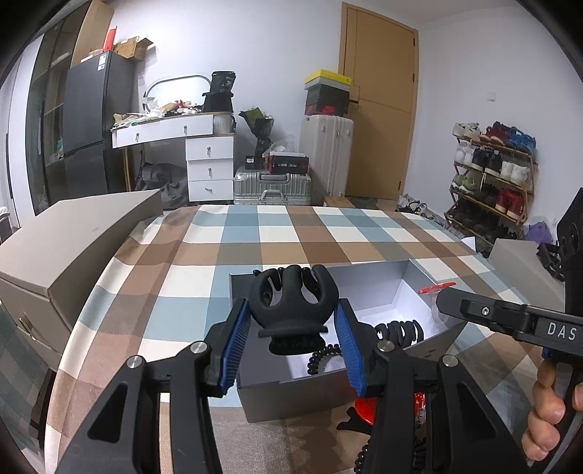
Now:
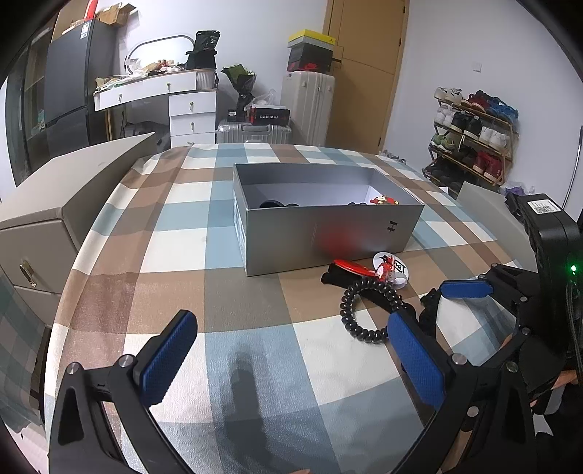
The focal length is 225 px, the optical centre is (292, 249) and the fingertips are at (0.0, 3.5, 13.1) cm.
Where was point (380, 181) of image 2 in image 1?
[413, 274]
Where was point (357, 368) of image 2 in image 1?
out of view
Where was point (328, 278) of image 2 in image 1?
[345, 426]
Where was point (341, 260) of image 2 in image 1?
[363, 402]
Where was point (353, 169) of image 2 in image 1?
[383, 263]
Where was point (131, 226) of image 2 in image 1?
[120, 324]
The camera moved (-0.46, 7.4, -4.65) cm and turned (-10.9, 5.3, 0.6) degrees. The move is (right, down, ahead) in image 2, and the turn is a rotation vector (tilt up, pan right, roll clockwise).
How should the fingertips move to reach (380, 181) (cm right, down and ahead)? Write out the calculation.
Match in image 1: (413, 274)
Lens distortion: too large to triangulate
Depth by eye ≈ 26.5 cm
Right of the camera ≈ 11.4 cm
Down from the camera ≈ -8.8 cm
Offset = (right, down, depth) - fingertips = (11.4, -8.8, 26.5) - (0.0, 3.5, 13.1) = (11.4, -12.3, 13.4) cm
Is that point where the fingertips would close? no
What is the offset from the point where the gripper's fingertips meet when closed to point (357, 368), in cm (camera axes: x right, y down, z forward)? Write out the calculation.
Match in image 1: out of view, so can't triangulate
Depth by eye ≈ 13.4 cm
Right of the camera ≈ 4.5 cm
Down from the camera ≈ 8.1 cm
Offset = (right, down, depth) - fingertips = (4.5, 8.1, 13.4) - (0.0, 3.5, 13.1) = (4.5, 4.6, 0.3) cm
Is that point where the fingertips would close? no
